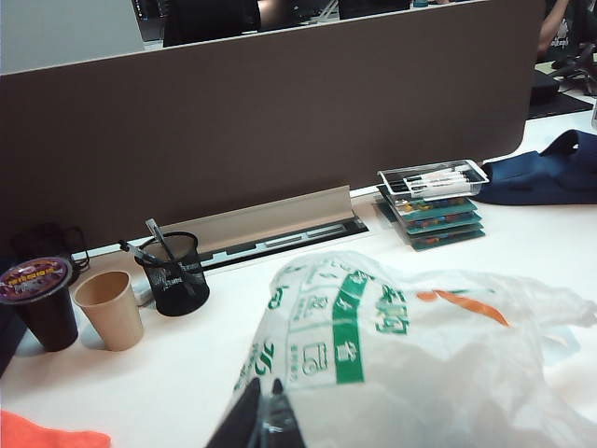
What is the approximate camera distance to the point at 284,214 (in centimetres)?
82.6

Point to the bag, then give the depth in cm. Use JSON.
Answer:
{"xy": [411, 356], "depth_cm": 32.1}

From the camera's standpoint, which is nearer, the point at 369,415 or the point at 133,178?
the point at 369,415

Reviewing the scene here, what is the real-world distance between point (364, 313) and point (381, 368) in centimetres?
4.9

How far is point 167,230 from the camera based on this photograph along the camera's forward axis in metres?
0.787

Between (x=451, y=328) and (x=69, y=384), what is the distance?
1.618 ft

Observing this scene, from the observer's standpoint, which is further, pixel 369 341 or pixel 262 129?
pixel 262 129

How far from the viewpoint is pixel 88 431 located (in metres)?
0.469

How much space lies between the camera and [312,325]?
35.8 centimetres

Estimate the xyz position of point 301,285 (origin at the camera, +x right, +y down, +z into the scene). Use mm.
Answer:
(-5, 59, 415)

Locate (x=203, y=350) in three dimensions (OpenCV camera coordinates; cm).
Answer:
(-14.0, 17.1, 58.0)

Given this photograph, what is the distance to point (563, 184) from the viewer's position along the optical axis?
76.8 cm

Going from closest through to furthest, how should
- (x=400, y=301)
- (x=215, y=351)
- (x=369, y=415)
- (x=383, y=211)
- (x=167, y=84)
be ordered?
(x=369, y=415), (x=400, y=301), (x=215, y=351), (x=167, y=84), (x=383, y=211)

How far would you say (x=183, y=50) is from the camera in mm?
672

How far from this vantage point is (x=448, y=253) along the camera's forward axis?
27.71 inches

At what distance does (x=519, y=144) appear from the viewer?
37.04 inches

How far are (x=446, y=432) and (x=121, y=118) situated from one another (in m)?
0.647

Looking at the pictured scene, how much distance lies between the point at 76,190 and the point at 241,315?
1.216 feet
